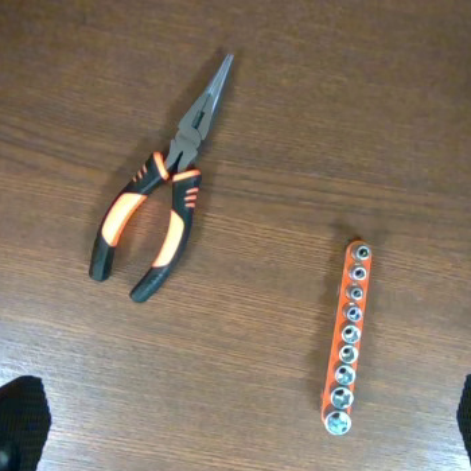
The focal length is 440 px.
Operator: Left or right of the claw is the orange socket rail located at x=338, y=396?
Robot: right
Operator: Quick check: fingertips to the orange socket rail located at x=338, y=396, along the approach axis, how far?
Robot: approximately 13.3 cm
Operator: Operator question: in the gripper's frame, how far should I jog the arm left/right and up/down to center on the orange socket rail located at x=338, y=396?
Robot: right 5.2 cm, then down 13.5 cm
